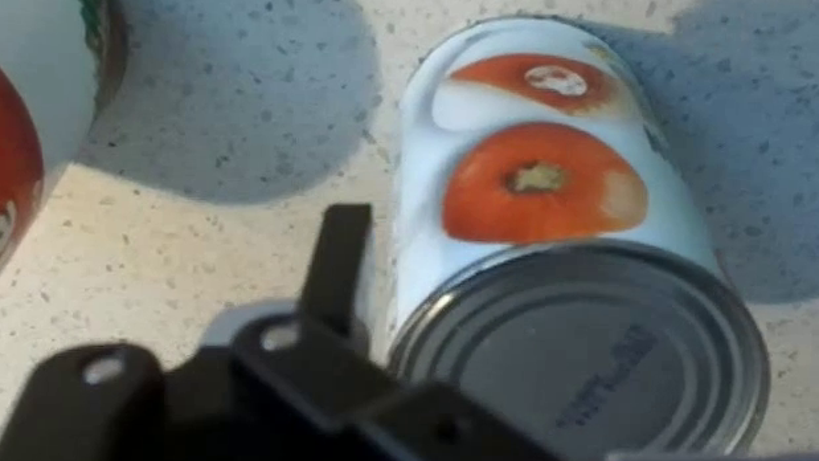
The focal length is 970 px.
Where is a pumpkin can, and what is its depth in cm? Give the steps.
Position in the image: (565, 307)
Opposite edges: (396, 241), (711, 241)
Apparent span = 711 - 396 = 315 px
True span ~ 6.3 cm
Distance from the camera = focal length * true span / apparent span = 970 * 6.3 / 315 = 19.4 cm
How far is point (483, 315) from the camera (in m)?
0.178
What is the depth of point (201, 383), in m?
0.113
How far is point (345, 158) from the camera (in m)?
0.287
